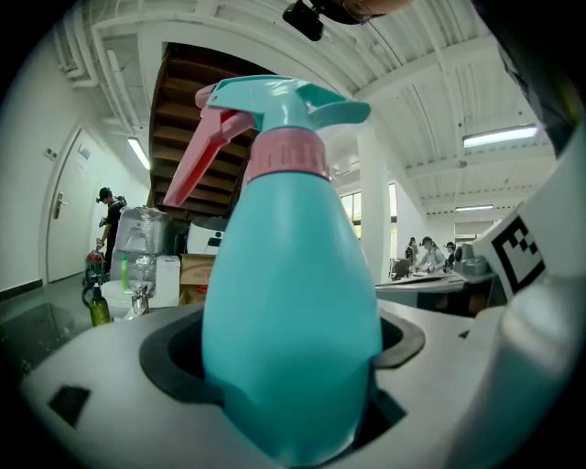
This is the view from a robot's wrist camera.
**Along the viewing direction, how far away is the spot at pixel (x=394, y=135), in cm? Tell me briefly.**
Estimated at 151.3 cm.

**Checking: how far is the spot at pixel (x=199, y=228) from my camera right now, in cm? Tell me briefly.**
Close to 111.8 cm.

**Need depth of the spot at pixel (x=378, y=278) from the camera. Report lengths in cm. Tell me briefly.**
Depth: 108.8 cm.

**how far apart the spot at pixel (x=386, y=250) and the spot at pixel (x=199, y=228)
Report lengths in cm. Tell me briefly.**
Best guess: 173.4 cm.

